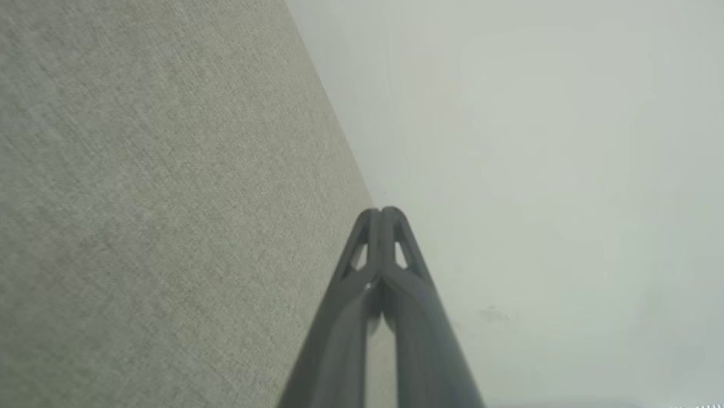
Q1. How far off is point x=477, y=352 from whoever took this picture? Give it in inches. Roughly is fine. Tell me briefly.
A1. Point x=477, y=352 is at a depth of 39 in.

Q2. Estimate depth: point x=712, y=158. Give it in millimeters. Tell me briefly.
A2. Point x=712, y=158 lies at roughly 582 mm from the camera.

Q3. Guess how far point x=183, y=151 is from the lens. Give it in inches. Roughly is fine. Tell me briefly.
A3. Along the camera's viewing axis, point x=183, y=151 is 8 in out.

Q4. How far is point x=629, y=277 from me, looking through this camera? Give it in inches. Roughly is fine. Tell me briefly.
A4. Measured from the camera, point x=629, y=277 is 30 in away.

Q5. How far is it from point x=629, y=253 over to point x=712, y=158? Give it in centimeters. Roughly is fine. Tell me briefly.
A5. The actual distance between point x=629, y=253 and point x=712, y=158 is close to 24 cm.

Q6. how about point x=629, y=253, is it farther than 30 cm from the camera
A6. Yes.

